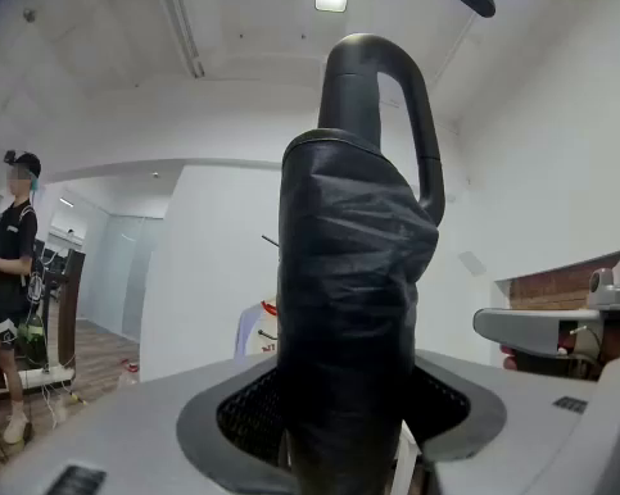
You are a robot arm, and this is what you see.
[INFO] far object point column 172, row 159 vs the folded black umbrella at column 351, row 346: point column 172, row 159
[INFO] far object point column 180, row 164 vs point column 220, row 309: point column 180, row 164
[INFO] far object point column 498, row 289 vs point column 466, row 203: point column 466, row 203
[INFO] viewer distance to point column 387, row 127 (centimeters): 162
[INFO] point column 389, row 121 depth value (centimeters): 164
